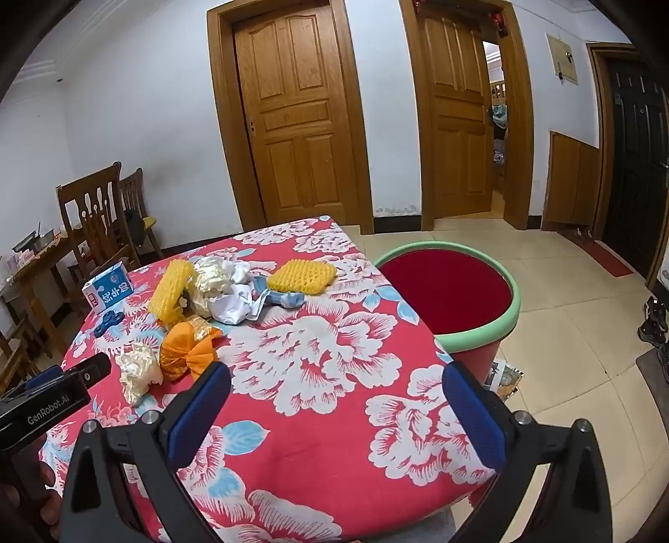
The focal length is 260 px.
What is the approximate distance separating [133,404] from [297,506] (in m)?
0.194

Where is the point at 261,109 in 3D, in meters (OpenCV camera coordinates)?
(-0.571, -1.392, 1.554)

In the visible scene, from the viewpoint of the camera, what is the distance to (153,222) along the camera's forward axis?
5.446 ft

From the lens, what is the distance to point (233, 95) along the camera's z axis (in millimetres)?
1373

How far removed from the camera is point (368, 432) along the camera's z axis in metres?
0.159

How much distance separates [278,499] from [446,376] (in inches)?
5.15

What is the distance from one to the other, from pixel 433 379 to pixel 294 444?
0.388ft

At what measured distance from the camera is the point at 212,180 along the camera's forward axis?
5.368 ft

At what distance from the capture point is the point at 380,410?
6.79 inches

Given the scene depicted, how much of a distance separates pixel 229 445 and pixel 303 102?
2.022 meters

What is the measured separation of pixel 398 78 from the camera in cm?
117.9

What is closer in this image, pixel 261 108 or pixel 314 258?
pixel 314 258

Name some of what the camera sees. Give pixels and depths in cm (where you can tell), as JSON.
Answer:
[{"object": "red flowered cloth", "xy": [318, 418], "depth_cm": 17.4}, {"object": "orange wrapper", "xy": [186, 349], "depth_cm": 21.7}, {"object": "large yellow foam net", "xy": [169, 290]}, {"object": "small yellow foam net", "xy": [302, 276]}, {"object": "crumpled cream tissue", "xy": [138, 370], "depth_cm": 17.7}, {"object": "blue milk carton", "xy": [109, 288]}]

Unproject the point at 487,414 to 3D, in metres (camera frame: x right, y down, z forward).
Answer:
(0.051, 0.042, 0.068)

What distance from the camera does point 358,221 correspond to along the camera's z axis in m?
1.975

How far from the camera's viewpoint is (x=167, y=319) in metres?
0.243

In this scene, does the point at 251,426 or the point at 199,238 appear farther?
the point at 199,238

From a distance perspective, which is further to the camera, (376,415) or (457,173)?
(457,173)
